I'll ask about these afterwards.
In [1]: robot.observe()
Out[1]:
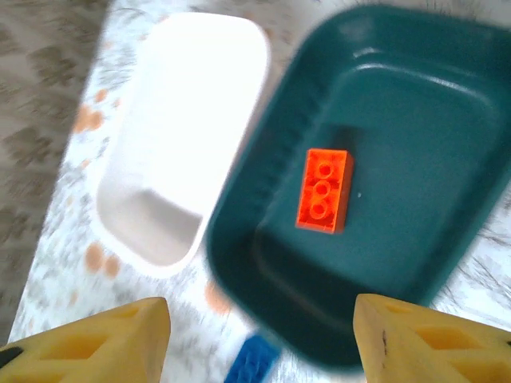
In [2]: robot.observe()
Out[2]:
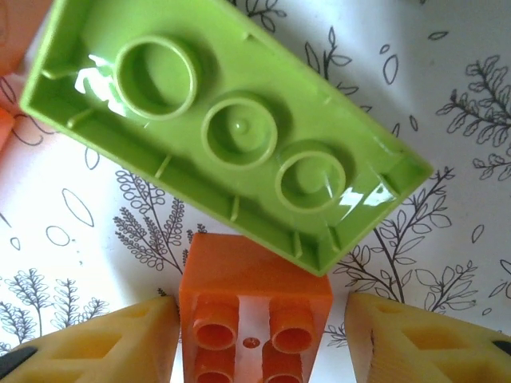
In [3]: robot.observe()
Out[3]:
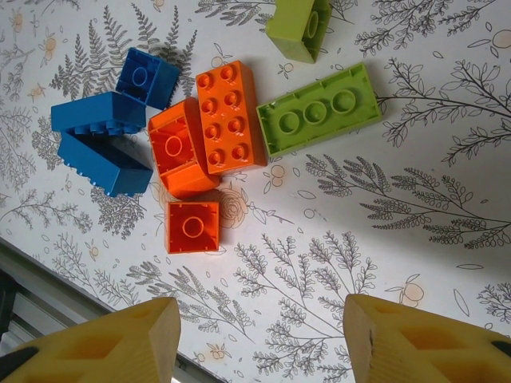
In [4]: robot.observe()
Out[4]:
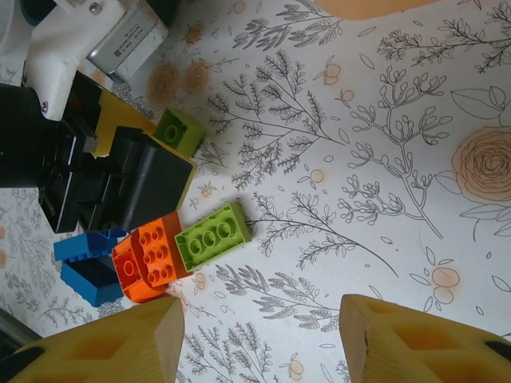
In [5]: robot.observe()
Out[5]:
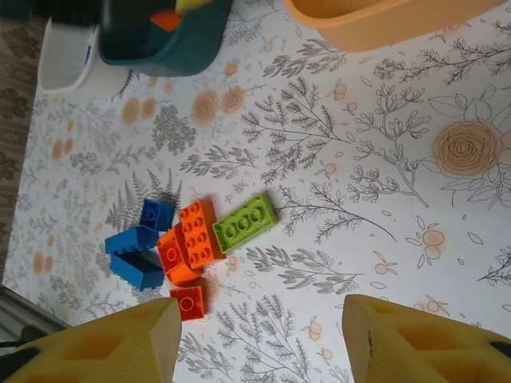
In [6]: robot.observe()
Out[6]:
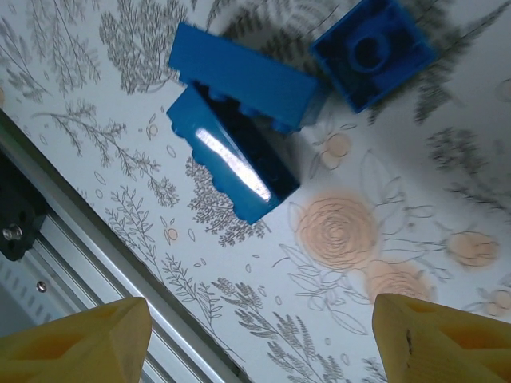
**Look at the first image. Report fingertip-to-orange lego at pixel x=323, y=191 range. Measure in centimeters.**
17.2cm.

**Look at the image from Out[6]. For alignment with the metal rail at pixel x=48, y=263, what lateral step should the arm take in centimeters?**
17.3cm left.

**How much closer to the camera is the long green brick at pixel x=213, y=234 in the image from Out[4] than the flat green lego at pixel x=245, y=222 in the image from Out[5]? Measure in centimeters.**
6.1cm.

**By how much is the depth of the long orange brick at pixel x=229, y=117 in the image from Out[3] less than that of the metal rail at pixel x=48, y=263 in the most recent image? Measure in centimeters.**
6.8cm.

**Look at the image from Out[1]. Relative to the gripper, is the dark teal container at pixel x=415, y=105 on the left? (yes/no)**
No.

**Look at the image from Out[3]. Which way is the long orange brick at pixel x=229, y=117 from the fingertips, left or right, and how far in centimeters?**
1.7cm left.

